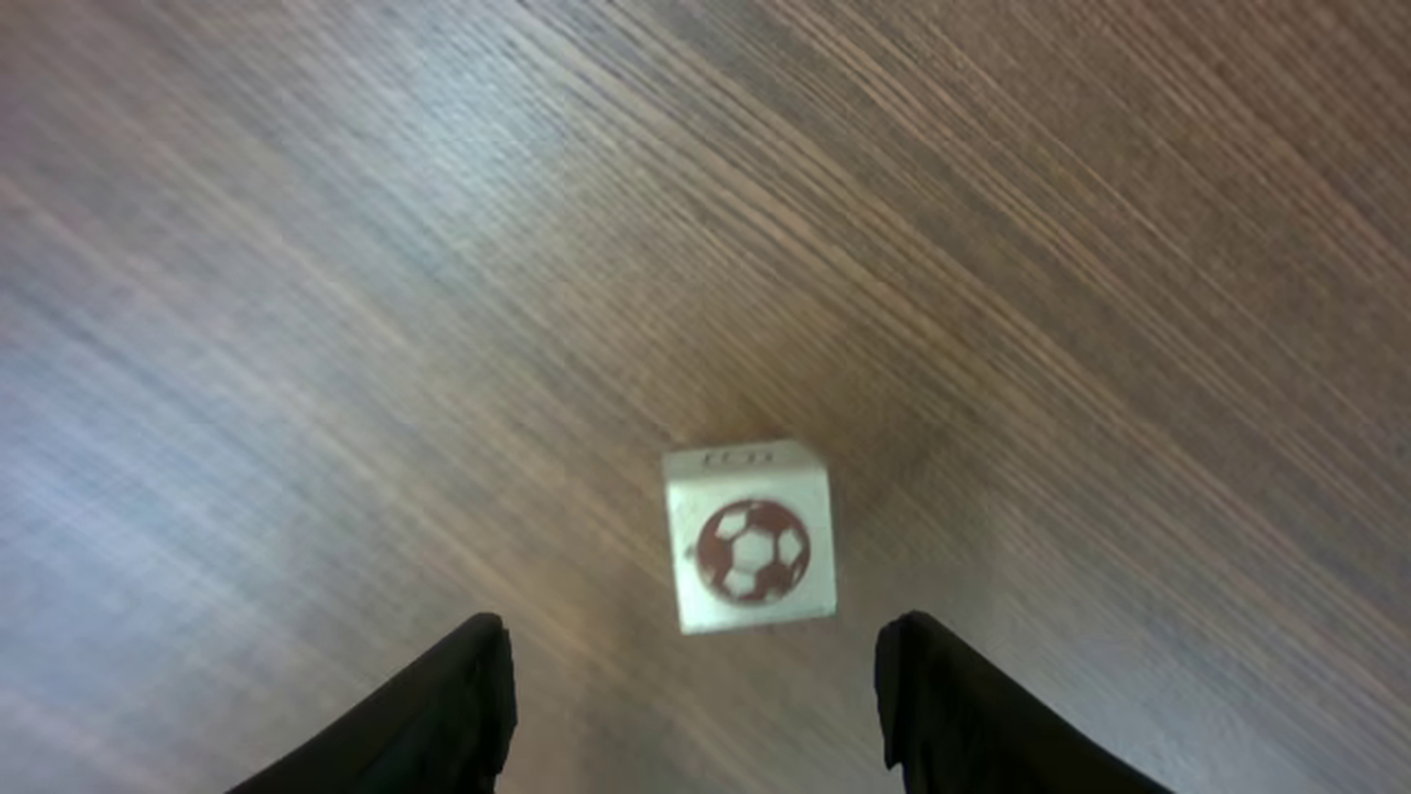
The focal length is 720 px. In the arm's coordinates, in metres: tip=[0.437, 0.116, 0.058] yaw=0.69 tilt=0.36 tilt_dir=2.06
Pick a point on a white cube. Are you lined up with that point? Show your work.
White cube: pixel (746, 492)
Spot straight below the gripper: (687, 563)
Gap right in the picture ≈ 0.011 m
Gap up in the picture ≈ 0.013 m
Picture right, in the arm's axes = (cos(yaw), sin(yaw)) = (cos(0.69), sin(0.69)) = (0.771, 0.637)
Picture up, in the arm's axes = (-sin(yaw), cos(yaw)) = (-0.637, 0.771)
Move = gap right × picture right + gap up × picture up = 0.011 × (0.771, 0.637) + 0.013 × (-0.637, 0.771) = (0.000, 0.017) m
Goal = tip + move = (0.437, 0.116) + (0.000, 0.017) = (0.437, 0.133) m
Length of the move = √(0.000² + 0.017²) = 0.017 m
Lined up (within 0.02 m)? 0.017 < 0.02, so yes
